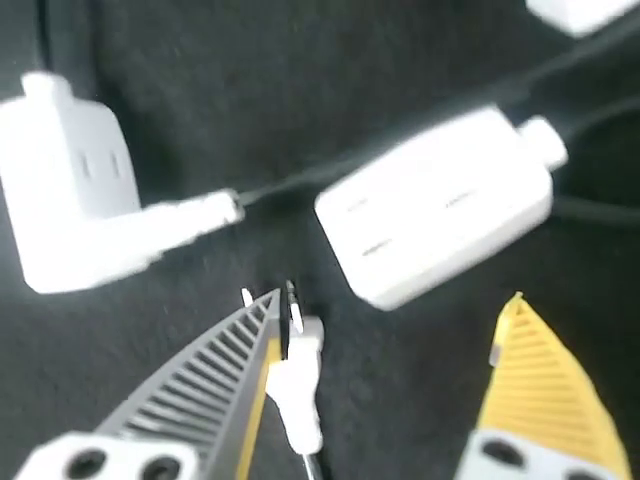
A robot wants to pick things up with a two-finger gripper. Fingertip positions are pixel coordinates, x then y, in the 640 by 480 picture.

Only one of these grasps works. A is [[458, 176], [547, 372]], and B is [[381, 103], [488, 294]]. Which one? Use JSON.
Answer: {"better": "B", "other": "finger_hits_object"}

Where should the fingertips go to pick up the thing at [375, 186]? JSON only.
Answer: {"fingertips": [[382, 104], [492, 290]]}

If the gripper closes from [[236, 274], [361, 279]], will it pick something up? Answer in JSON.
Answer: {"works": false, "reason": "misses"}

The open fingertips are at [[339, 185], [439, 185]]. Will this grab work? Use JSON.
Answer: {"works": false, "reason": "misses"}

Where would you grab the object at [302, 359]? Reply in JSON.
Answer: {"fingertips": [[236, 373], [357, 386]]}

